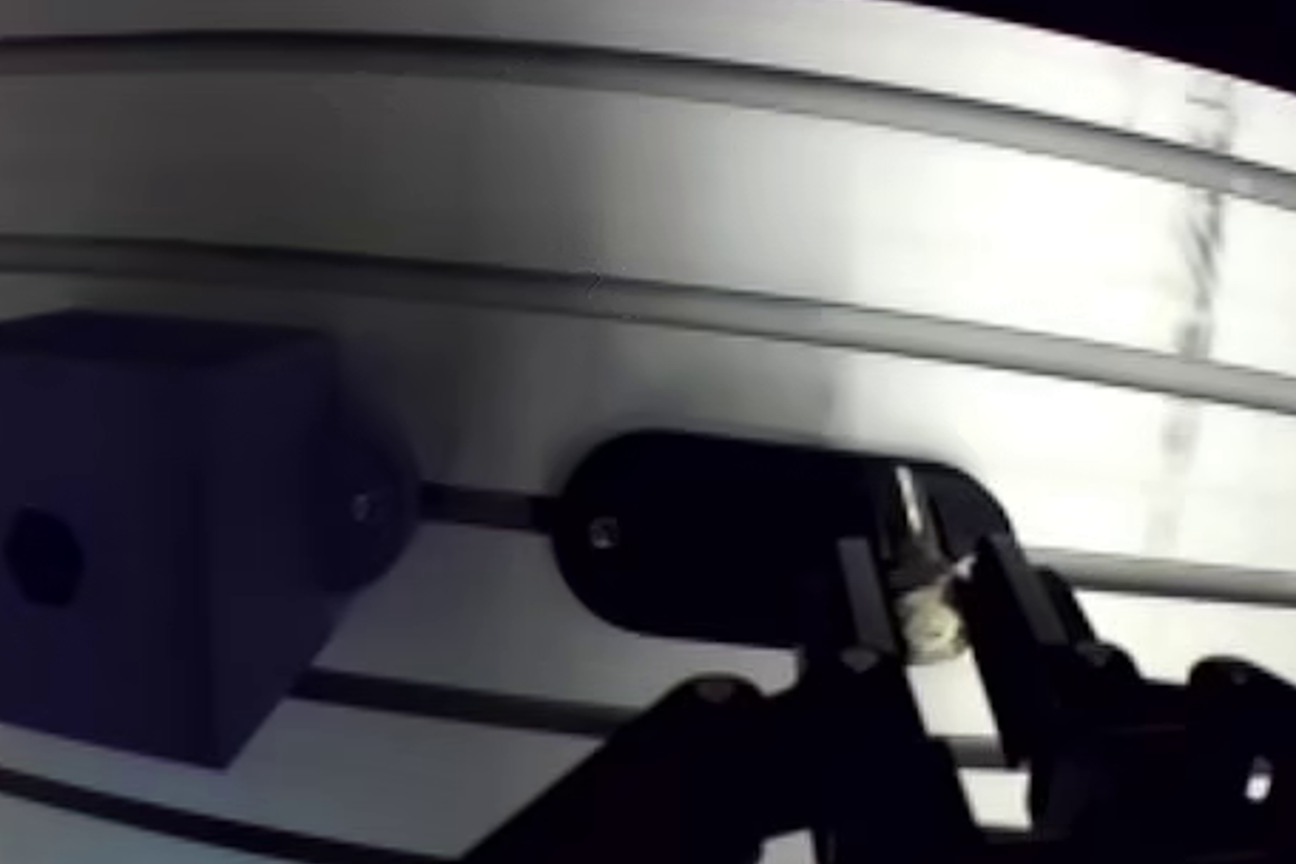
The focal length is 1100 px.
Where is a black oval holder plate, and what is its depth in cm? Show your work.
Location: (700, 527)
Edge pixels: (766, 645), (789, 445)
Apparent size = √((789 - 766)² + (645 - 445)²) = 201 px
Actual size ≈ 4.4 cm
Depth = focal length × actual size / apparent size = 1100 × 4.4 / 201 = 24.1 cm
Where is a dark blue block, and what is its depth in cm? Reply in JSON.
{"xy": [115, 436], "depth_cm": 16.6}
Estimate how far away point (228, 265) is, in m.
0.232
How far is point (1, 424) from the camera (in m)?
0.164
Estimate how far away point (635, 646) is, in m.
0.253
